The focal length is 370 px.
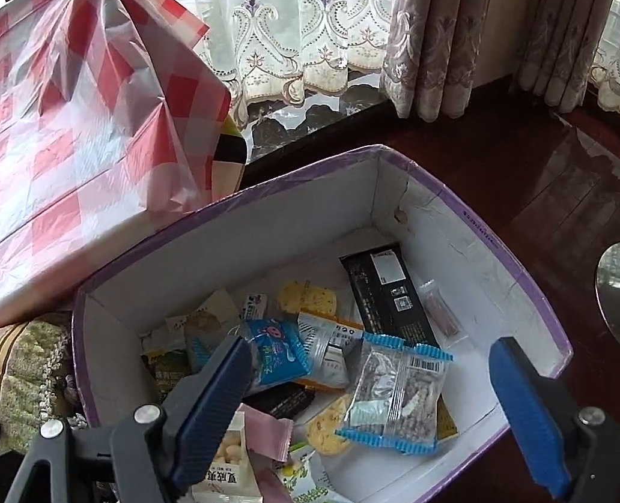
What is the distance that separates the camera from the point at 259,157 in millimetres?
1044

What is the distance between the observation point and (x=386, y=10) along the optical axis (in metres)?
0.991

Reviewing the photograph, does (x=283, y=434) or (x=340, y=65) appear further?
(x=340, y=65)

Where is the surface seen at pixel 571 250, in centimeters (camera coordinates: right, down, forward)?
(83.5, 0.2, 97.8)

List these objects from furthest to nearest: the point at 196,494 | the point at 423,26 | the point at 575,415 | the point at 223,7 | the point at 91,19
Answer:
the point at 423,26, the point at 223,7, the point at 91,19, the point at 196,494, the point at 575,415

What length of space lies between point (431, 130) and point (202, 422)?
54.23 inches

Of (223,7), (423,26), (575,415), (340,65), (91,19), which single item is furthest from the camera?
(340,65)

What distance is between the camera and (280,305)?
1.157 feet

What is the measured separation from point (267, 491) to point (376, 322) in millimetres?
185

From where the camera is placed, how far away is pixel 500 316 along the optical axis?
0.275 m

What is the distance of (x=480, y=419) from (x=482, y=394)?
25 millimetres

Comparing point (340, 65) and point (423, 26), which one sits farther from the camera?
point (340, 65)

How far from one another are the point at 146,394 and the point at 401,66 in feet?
3.449

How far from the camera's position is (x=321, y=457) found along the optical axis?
0.277 metres

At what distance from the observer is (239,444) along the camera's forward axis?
257mm

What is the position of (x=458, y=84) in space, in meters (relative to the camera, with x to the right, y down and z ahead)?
(0.450, -0.526, 1.005)

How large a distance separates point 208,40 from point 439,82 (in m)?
0.681

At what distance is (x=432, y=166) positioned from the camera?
1.176 meters

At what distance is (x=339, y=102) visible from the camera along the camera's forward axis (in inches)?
46.29

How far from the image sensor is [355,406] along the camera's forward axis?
0.906 ft

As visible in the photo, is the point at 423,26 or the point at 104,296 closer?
the point at 104,296

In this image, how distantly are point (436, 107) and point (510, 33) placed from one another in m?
0.511

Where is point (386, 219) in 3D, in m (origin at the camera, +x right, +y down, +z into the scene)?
(0.080, -0.033, 0.383)
